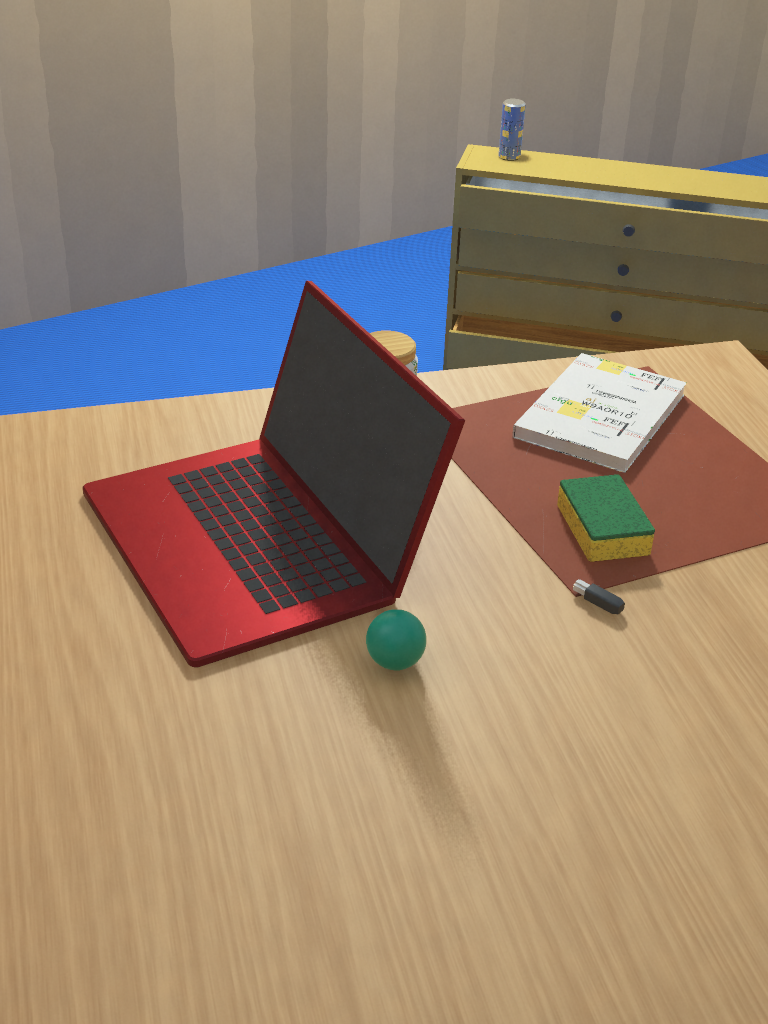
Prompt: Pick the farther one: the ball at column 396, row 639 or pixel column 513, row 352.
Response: pixel column 513, row 352

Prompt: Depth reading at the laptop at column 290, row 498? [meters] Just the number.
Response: 1.44

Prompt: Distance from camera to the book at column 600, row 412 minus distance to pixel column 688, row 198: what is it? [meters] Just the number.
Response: -1.40

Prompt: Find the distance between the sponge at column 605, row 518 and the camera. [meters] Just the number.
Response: 1.39

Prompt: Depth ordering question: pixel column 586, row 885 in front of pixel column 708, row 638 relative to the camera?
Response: yes

